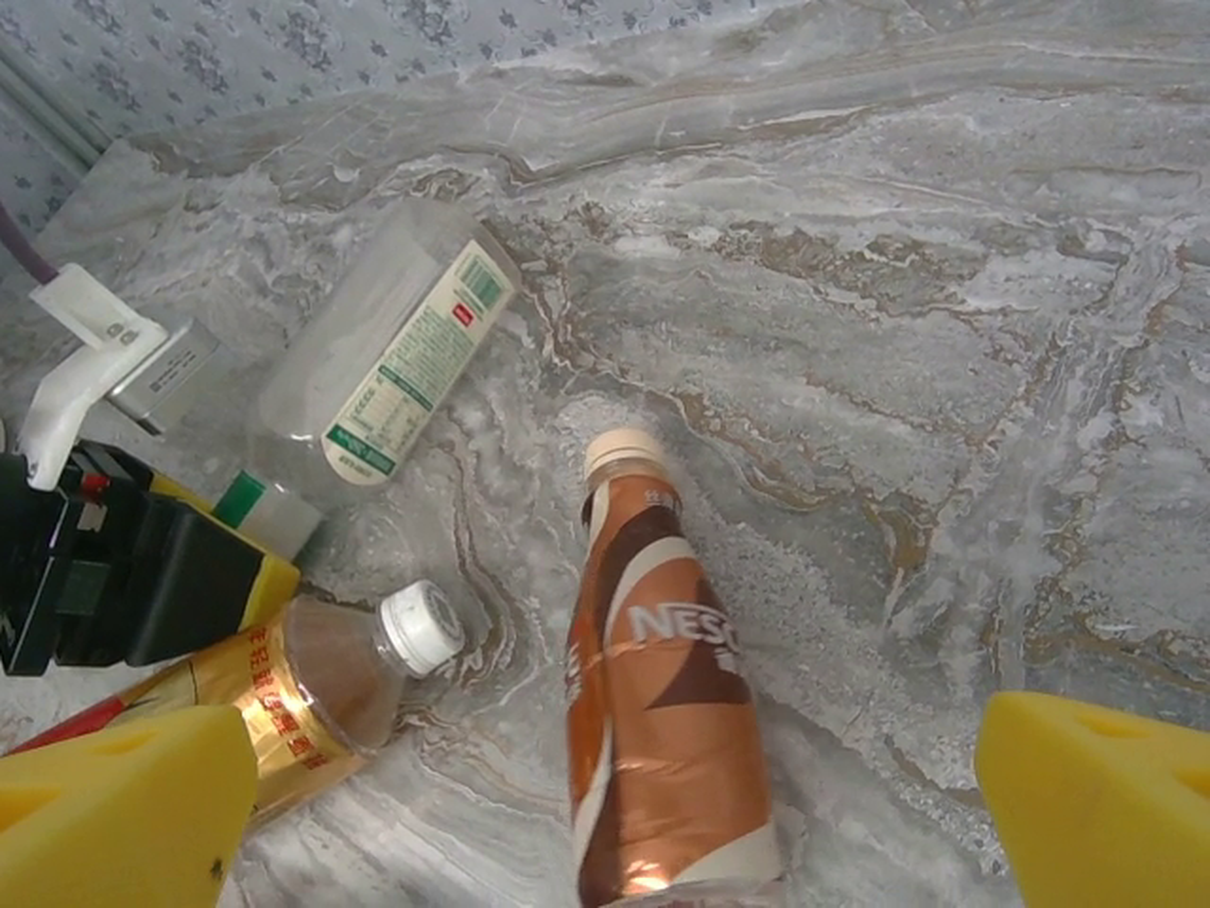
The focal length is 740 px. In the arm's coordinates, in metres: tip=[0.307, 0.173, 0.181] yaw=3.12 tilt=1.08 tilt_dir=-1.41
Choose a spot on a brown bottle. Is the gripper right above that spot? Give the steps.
Brown bottle: at (670, 776)
Where the gripper would land: (763, 841)
Offset right in the image: about -0.019 m
Offset up in the image: about 0.015 m
Image right, in the arm's axes = (cos(yaw), sin(yaw)) = (cos(3.12), sin(3.12)) = (-1.000, 0.022)
Image up, in the arm's axes = (-sin(yaw), cos(yaw)) = (-0.022, -1.000)
Move = offset right * image right + offset up * image up = -0.019 * (-1.000, 0.022) + 0.015 * (-0.022, -1.000) = (0.019, -0.015) m
Goal = tip + move = (0.307, 0.173) + (0.019, -0.015) = (0.326, 0.158) m
Length of the move = sqrt(0.019^2 + (-0.015)^2) = 0.024 m
Lined up (within 0.02 m)? 0.024 >= 0.02, so no
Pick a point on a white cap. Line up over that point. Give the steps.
White cap: at (422, 625)
Where the gripper would land: (763, 841)
Offset right in the image: about -0.111 m
Offset up in the image: about 0.075 m
Image right, in the arm's axes = (cos(yaw), sin(yaw)) = (cos(3.12), sin(3.12)) = (-1.000, 0.022)
Image up, in the arm's axes = (-sin(yaw), cos(yaw)) = (-0.022, -1.000)
Move = offset right * image right + offset up * image up = -0.111 * (-1.000, 0.022) + 0.075 * (-0.022, -1.000) = (0.109, -0.077) m
Goal = tip + move = (0.307, 0.173) + (0.109, -0.077) = (0.416, 0.096) m
Length of the move = sqrt(0.109^2 + (-0.077)^2) = 0.133 m
Lined up already (within 0.02 m)? 0.133 >= 0.02, so no
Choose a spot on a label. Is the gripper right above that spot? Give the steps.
Label: at (380, 420)
Where the gripper would land: (763, 841)
Offset right in the image: about -0.151 m
Offset up in the image: about 0.179 m
Image right, in the arm's axes = (cos(yaw), sin(yaw)) = (cos(3.12), sin(3.12)) = (-1.000, 0.022)
Image up, in the arm's axes = (-sin(yaw), cos(yaw)) = (-0.022, -1.000)
Move = offset right * image right + offset up * image up = -0.151 * (-1.000, 0.022) + 0.179 * (-0.022, -1.000) = (0.147, -0.182) m
Goal = tip + move = (0.307, 0.173) + (0.147, -0.182) = (0.454, -0.009) m
Length of the move = sqrt(0.147^2 + (-0.182)^2) = 0.234 m
Lined up (within 0.02 m)? 0.234 >= 0.02, so no
